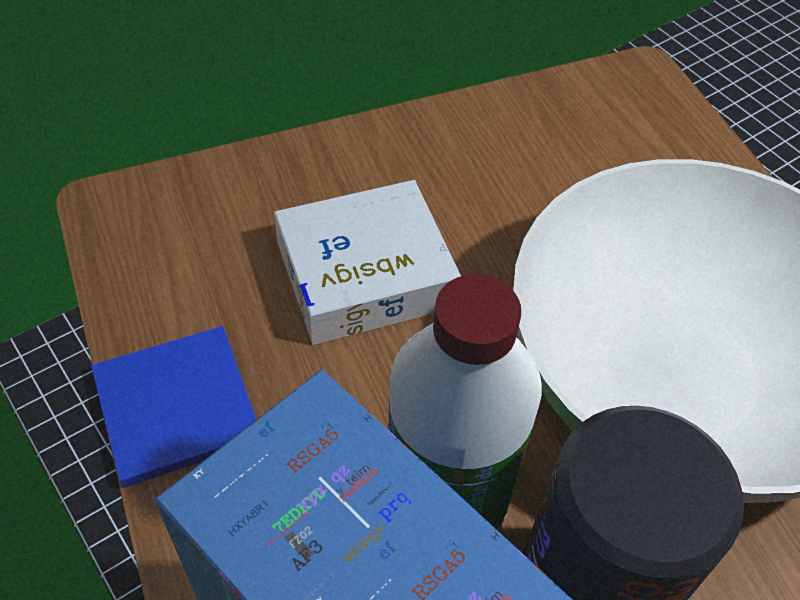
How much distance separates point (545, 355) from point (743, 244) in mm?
139

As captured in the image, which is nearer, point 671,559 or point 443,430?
point 671,559

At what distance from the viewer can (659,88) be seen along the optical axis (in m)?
0.635

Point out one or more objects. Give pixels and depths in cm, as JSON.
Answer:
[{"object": "box", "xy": [364, 260], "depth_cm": 50.0}, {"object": "bowl", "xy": [674, 307], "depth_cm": 51.7}]

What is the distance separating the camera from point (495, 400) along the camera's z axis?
33.5 centimetres

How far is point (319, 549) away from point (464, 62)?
1.853m

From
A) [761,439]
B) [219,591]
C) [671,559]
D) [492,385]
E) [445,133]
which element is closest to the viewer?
[219,591]

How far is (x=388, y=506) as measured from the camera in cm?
26.6

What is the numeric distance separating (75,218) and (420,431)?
30.1 centimetres

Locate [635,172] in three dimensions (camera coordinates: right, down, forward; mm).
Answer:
(128, -69, 502)

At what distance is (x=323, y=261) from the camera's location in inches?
19.63

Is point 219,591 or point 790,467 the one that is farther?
point 790,467

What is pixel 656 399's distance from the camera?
0.482 m

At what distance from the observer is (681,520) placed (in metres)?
0.316

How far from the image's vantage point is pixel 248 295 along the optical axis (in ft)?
1.701

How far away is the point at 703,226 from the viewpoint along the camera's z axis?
0.520m

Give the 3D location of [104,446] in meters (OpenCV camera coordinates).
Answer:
(-0.147, 0.073, 0.460)

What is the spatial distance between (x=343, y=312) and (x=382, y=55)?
5.316 feet
